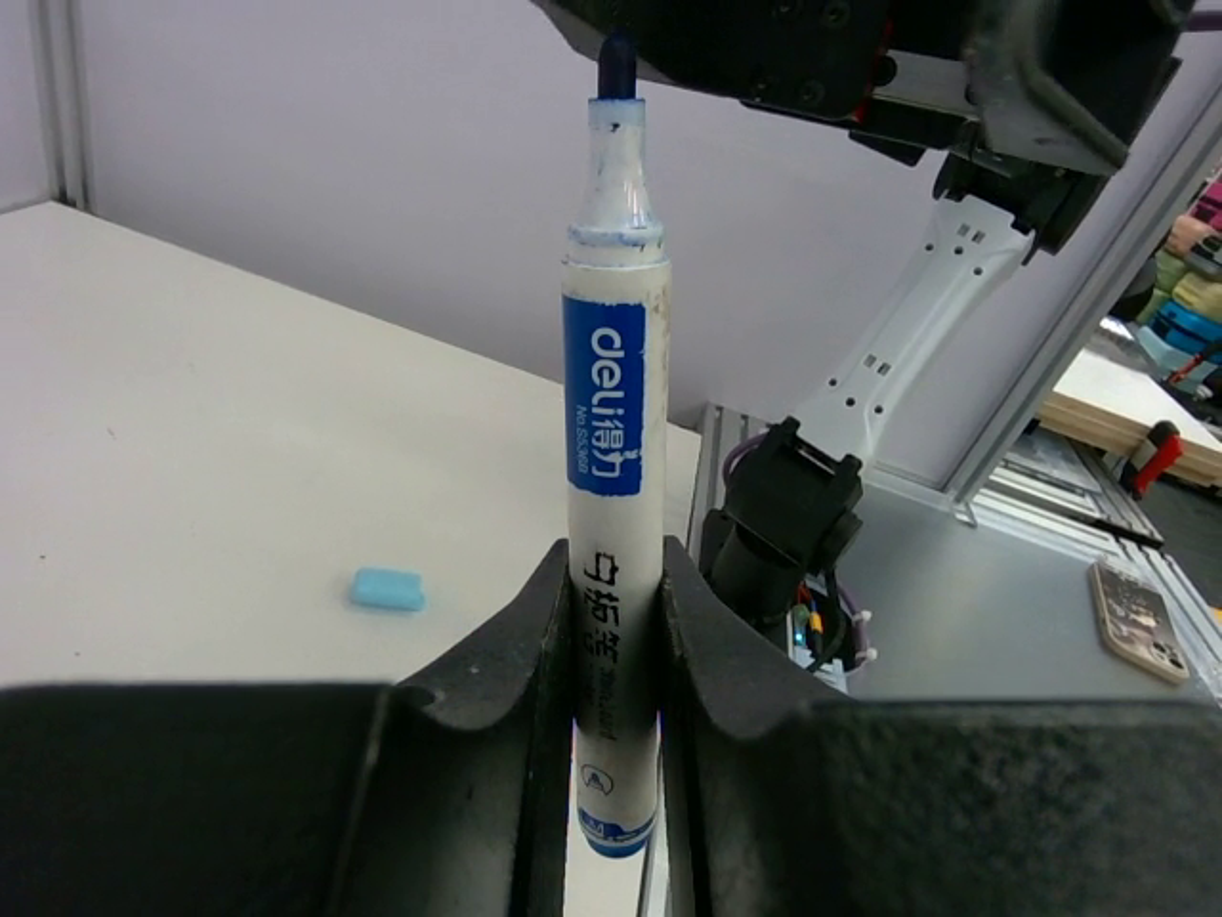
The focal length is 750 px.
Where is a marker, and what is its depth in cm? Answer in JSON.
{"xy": [617, 268], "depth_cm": 9.5}
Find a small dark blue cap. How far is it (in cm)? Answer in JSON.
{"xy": [617, 56], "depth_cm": 9.1}
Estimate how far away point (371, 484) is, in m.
0.56
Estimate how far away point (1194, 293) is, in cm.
394.7
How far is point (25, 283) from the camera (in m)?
0.63
